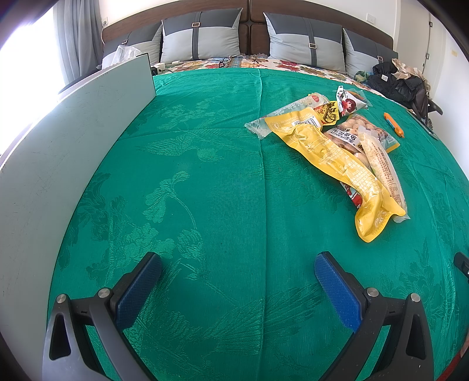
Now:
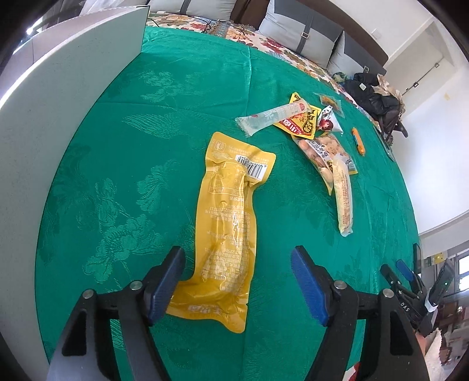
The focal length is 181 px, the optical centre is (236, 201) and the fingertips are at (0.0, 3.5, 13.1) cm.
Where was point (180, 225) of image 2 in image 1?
[183, 230]
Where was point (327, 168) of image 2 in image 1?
[360, 153]
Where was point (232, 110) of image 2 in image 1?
[244, 120]
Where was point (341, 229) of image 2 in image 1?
[392, 214]
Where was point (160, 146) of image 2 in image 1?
[170, 163]
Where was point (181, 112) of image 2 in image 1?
[192, 132]
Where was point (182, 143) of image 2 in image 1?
[191, 156]
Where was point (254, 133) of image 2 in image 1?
[268, 134]
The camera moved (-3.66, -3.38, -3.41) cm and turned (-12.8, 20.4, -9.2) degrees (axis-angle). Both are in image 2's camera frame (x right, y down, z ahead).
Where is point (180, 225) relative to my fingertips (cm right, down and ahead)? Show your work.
In image 1: (183, 230)
Lens distortion: small
Corrected for the turn = (183, 230) rotated by (12.8, -20.4, 9.2) degrees = (100, 174)
Shift in x = 100 - 180 = -80 px
Pixels from centre = 100 - 236 = -136 px
Depth = (focal length · move right - pixels from centre · move ahead) / shift = (181 · (-3.66) - (-136) · (-3.41)) / (-80) = (-662.46 - 463.76) / (-80) = -1126.22 / (-80) = 14.1 cm
Right of the camera ≈ -4.6 cm
Down from the camera ≈ 1.9 cm
Offset = (right, down, depth) - fingertips = (-4.6, 1.9, 14.1) - (0.0, 3.5, 13.1) = (-4.6, -1.6, 1.0) cm
Would closing now pinch that exact spot? maybe
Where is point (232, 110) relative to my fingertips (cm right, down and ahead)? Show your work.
In image 1: (244, 120)
Lens distortion: small
Corrected for the turn = (244, 120) rotated by (12.8, -20.4, 9.2) degrees = (193, 58)
Shift in y = 58 - 110 = -52 px
Pixels from centre = 58 - 201 = -143 px
Depth = (focal length · move down - pixels from centre · move ahead) / shift = (181 · (-3.38) - (-143) · (-3.41)) / (-52) = (-611.78 - 487.63) / (-52) = -1099.41 / (-52) = 21.1 cm
Right of the camera ≈ -0.5 cm
Down from the camera ≈ -11.7 cm
Offset = (right, down, depth) - fingertips = (-0.5, -11.7, 21.1) - (0.0, 3.5, 13.1) = (-0.5, -15.2, 8.0) cm
Would closing now pinch that exact spot? no
